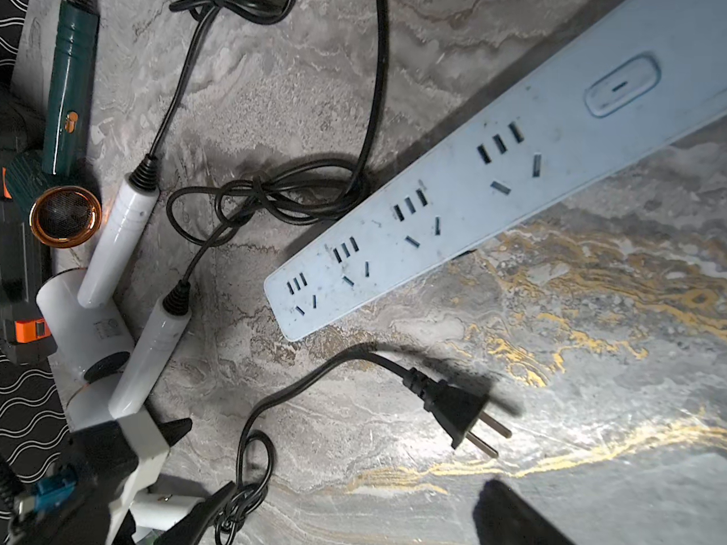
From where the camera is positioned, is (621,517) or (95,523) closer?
(95,523)

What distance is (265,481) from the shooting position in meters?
0.313

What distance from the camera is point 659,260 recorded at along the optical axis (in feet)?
0.551

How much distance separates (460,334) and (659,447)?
8.5 centimetres

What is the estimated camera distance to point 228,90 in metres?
0.276

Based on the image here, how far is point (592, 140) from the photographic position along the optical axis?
5.82 inches

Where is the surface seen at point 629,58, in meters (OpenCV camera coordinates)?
(0.081, -0.063, 0.140)

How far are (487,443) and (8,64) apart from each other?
0.830 m

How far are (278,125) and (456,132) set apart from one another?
0.441 feet

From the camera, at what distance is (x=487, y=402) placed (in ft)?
0.683

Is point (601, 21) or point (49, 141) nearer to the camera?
point (601, 21)

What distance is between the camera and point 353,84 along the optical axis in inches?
8.74

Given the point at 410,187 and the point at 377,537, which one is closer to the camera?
the point at 410,187

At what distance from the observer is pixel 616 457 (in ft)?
0.603

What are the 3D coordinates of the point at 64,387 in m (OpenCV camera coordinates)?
(-0.544, 0.195, 0.601)

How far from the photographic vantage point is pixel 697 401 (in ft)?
0.551

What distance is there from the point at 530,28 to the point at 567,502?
0.652 ft

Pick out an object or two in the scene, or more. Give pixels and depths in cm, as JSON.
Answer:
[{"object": "pale blue power strip", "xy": [534, 148], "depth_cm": 15.6}, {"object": "free plug", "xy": [456, 412], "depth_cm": 20.7}]
